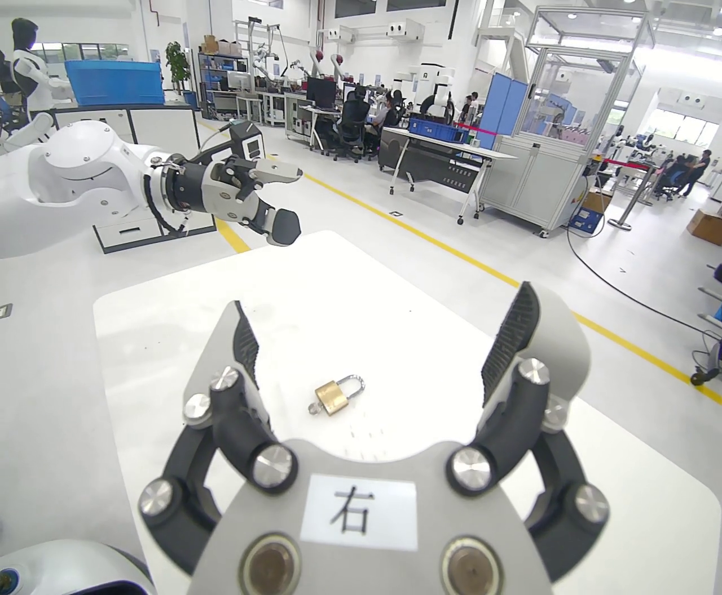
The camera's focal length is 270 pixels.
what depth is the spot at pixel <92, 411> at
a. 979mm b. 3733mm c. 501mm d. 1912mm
a. 979mm

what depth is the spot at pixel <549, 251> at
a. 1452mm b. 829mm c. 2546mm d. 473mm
c. 2546mm

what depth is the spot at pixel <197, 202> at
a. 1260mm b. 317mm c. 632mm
b. 317mm

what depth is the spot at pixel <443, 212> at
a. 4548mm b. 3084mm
b. 3084mm

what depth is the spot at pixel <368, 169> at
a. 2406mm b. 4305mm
b. 4305mm

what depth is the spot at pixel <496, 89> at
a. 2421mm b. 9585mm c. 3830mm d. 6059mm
d. 6059mm

